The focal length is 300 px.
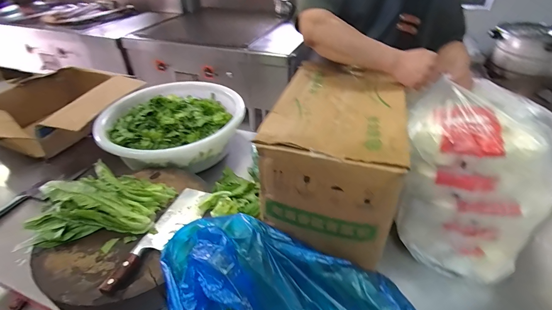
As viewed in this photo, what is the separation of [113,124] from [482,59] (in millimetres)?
2379

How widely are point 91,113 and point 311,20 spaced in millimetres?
916

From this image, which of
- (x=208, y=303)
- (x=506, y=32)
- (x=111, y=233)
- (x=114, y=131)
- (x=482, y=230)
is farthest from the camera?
(x=506, y=32)

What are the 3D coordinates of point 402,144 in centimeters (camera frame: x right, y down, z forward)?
(23.0, -2.0, 53.9)

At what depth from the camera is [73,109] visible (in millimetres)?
1112

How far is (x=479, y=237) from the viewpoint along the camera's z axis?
2.020ft

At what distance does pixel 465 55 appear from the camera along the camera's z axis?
31.96 inches

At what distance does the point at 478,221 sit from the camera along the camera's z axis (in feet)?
1.97

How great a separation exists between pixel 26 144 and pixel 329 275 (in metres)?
1.11

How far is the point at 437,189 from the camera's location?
2.043 feet

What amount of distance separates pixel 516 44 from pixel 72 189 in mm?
2558

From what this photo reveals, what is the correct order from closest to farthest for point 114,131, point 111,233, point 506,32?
1. point 111,233
2. point 114,131
3. point 506,32

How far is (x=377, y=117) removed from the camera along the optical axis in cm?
64.4

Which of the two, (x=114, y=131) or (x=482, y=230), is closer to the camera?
(x=482, y=230)

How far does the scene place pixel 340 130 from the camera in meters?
0.60

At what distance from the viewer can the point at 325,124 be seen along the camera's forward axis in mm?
623

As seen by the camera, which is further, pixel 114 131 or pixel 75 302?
pixel 114 131

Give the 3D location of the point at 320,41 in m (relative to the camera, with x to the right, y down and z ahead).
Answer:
(0.113, -0.290, 0.755)

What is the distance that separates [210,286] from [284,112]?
387mm

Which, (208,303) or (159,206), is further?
(159,206)

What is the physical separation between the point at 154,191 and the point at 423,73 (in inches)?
27.95

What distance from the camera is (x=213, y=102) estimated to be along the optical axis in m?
1.11

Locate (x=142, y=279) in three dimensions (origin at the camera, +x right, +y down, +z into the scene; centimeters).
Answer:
(-26.9, 25.3, 59.9)
